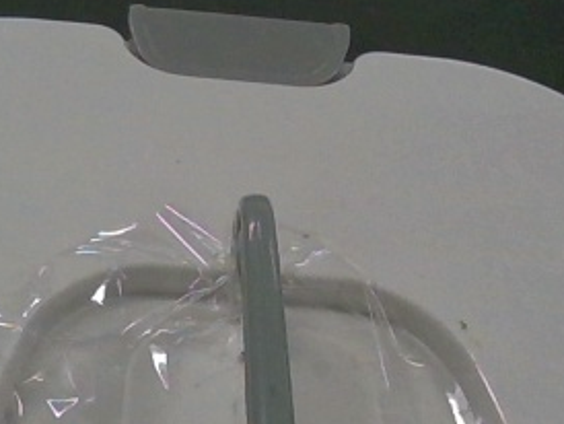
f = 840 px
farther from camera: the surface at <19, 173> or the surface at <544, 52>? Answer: The surface at <544, 52>.
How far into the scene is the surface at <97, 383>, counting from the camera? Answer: 147 mm.
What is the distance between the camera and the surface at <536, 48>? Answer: 792 mm.
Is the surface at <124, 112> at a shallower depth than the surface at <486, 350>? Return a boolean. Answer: False
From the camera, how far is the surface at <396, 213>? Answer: 195 mm.
